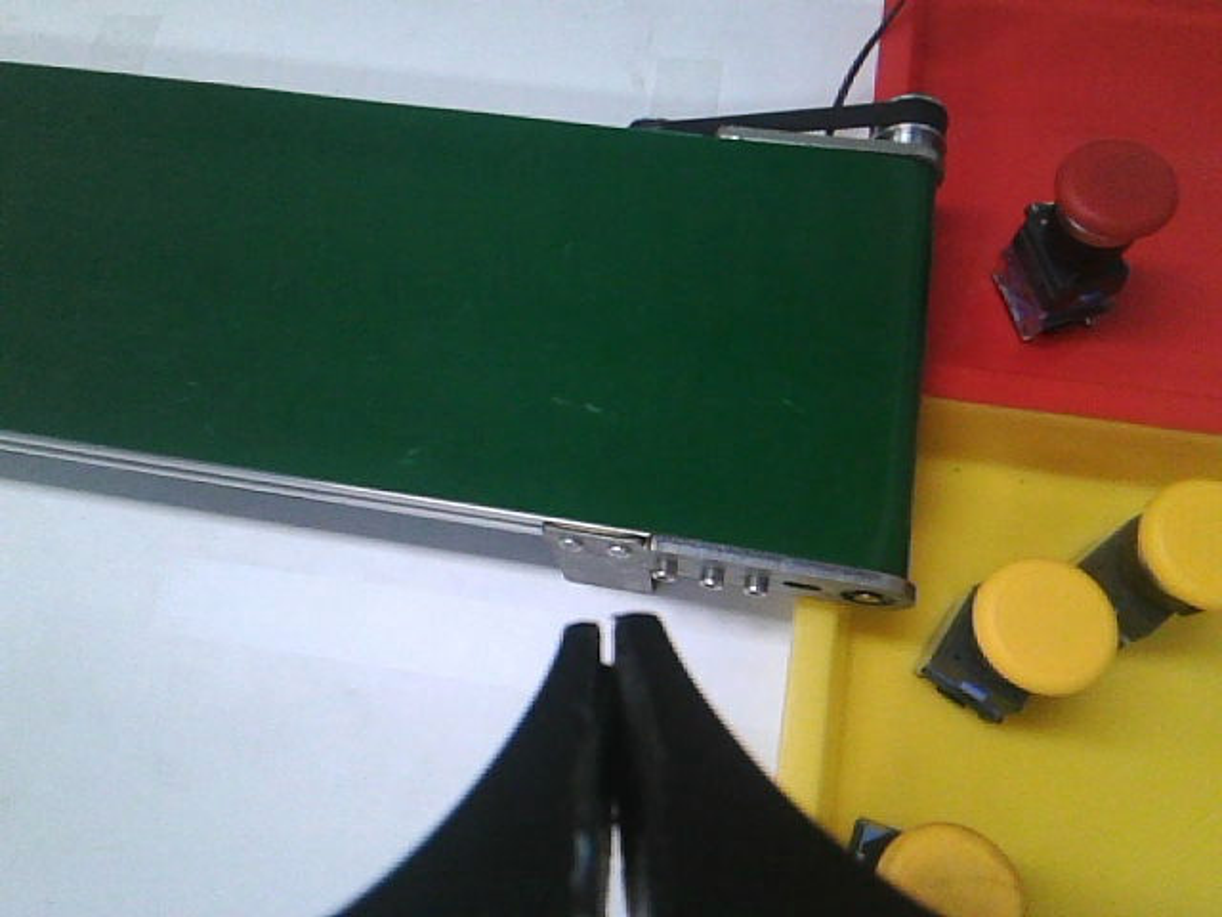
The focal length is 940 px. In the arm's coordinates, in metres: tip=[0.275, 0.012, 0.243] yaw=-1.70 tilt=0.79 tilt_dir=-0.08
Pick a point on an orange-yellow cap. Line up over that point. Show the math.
Orange-yellow cap: at (948, 868)
Going straight down, the gripper lands at: (665, 810)
Gap right in the image ≈ 0.073 m
Gap up in the image ≈ -0.020 m
Image right, in the arm's axes = (cos(yaw), sin(yaw)) = (cos(-1.70), sin(-1.70)) = (-0.129, -0.992)
Image up, in the arm's axes = (-sin(yaw), cos(yaw)) = (0.992, -0.129)
Move = gap right × image right + gap up × image up = 0.073 × (-0.129, -0.992) + (-0.020) × (0.992, -0.129) = (-0.029, -0.070) m
New position = tip + move = (0.275, 0.012) + (-0.029, -0.070) = (0.246, -0.058) m
Length of the move = √((-0.029)² + (-0.070)²) = 0.076 m
Lined up already (within 0.02 m)? 0.076 ≥ 0.02, so no
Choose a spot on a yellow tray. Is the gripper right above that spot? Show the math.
Yellow tray: at (1096, 784)
Going straight down, the gripper lands at: (665, 810)
Gap right in the image ≈ 0.143 m
Gap up in the image ≈ 0.006 m
Image right, in the arm's axes = (cos(yaw), sin(yaw)) = (cos(-1.70), sin(-1.70)) = (-0.129, -0.992)
Image up, in the arm's axes = (-sin(yaw), cos(yaw)) = (0.992, -0.129)
Move = gap right × image right + gap up × image up = 0.143 × (-0.129, -0.992) + 0.006 × (0.992, -0.129) = (-0.012, -0.143) m
New position = tip + move = (0.275, 0.012) + (-0.012, -0.143) = (0.263, -0.131) m
Length of the move = √((-0.012)² + (-0.143)²) = 0.144 m
Lined up (within 0.02 m)? 0.144 ≥ 0.02, so no
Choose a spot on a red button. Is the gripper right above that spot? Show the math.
Red button: at (1117, 195)
Going straight down, the gripper lands at: (665, 810)
Gap right in the image ≈ 0.156 m
Gap up in the image ≈ 0.179 m
Image right, in the arm's axes = (cos(yaw), sin(yaw)) = (cos(-1.70), sin(-1.70)) = (-0.129, -0.992)
Image up, in the arm's axes = (-sin(yaw), cos(yaw)) = (0.992, -0.129)
Move = gap right × image right + gap up × image up = 0.156 × (-0.129, -0.992) + 0.179 × (0.992, -0.129) = (0.157, -0.178) m
New position = tip + move = (0.275, 0.012) + (0.157, -0.178) = (0.432, -0.166) m
Length of the move = √(0.157² + (-0.178)²) = 0.237 m
Lined up (within 0.02 m)? 0.237 ≥ 0.02, so no
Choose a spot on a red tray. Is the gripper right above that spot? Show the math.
Red tray: at (1037, 77)
Going straight down, the gripper lands at: (665, 810)
Gap right in the image ≈ 0.177 m
Gap up in the image ≈ 0.296 m
Image right, in the arm's axes = (cos(yaw), sin(yaw)) = (cos(-1.70), sin(-1.70)) = (-0.129, -0.992)
Image up, in the arm's axes = (-sin(yaw), cos(yaw)) = (0.992, -0.129)
Move = gap right × image right + gap up × image up = 0.177 × (-0.129, -0.992) + 0.296 × (0.992, -0.129) = (0.271, -0.214) m
New position = tip + move = (0.275, 0.012) + (0.271, -0.214) = (0.546, -0.202) m
Length of the move = √(0.271² + (-0.214)²) = 0.345 m
Lined up (within 0.02 m)? 0.345 ≥ 0.02, so no
